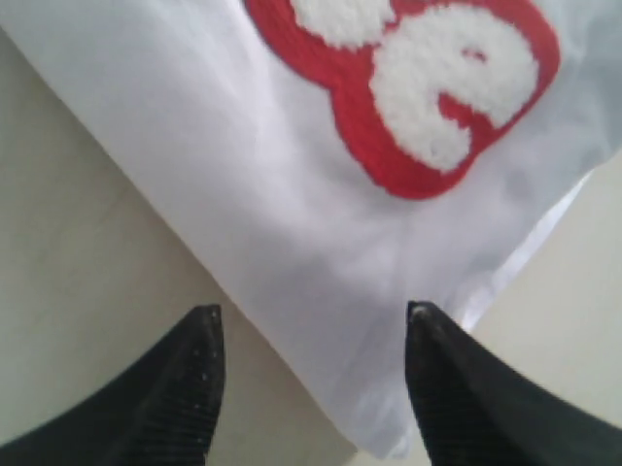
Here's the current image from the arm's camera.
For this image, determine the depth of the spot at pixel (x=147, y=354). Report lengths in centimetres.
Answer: Maybe 9.1 cm.
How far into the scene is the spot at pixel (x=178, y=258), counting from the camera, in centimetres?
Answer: About 15.5 cm.
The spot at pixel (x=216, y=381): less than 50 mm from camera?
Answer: No
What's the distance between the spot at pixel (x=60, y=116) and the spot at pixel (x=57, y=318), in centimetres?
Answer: About 5.7 cm, straight-line.
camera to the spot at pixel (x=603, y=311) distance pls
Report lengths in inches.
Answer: I'd estimate 11.1 in.
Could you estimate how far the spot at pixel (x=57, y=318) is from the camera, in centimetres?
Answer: I'd say 13.9 cm.
